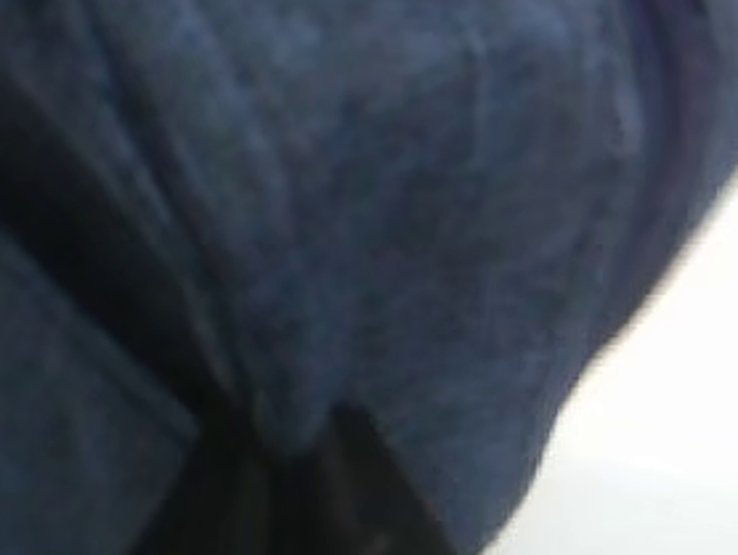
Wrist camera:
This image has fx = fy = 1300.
In terms of distance to the camera, between the point at <234, 455> and the point at <688, 511> the larger belongs to the point at <688, 511>.
The difference in camera distance, the point at <657, 460> minus the point at <442, 545>, is 0.19 meters.
Along the camera's viewing axis, the point at <165, 551> is 0.09 meters out.
distance from the point at <165, 551> to the point at <657, 460> is roughly 0.20 meters
